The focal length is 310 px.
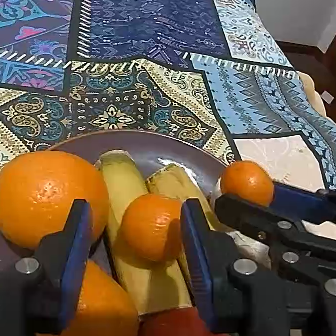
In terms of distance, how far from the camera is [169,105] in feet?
1.016

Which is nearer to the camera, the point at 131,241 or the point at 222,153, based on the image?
the point at 131,241

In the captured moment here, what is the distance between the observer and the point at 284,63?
0.428 metres

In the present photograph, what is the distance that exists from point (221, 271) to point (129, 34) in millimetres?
330

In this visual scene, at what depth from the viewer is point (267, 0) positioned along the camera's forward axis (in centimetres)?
148.1

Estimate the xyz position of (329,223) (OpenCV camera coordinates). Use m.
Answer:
(0.156, 0.057, 0.266)

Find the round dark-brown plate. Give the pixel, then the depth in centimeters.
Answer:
(163, 148), 24.3 centimeters

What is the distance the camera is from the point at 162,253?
150mm

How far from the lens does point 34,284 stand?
0.236 ft

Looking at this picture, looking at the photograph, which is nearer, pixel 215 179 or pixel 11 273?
pixel 11 273

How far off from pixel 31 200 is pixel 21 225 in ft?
0.047

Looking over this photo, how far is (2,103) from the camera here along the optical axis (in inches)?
9.38

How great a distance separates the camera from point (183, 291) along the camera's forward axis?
16.1 cm

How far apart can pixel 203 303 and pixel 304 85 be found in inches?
17.39

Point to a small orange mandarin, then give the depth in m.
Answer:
(152, 229), 0.147 m

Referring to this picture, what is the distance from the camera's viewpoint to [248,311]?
0.069m

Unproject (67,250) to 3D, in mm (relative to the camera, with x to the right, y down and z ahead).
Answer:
(-29, 25, 87)

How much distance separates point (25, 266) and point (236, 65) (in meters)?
0.383

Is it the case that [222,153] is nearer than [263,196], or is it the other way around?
[263,196]
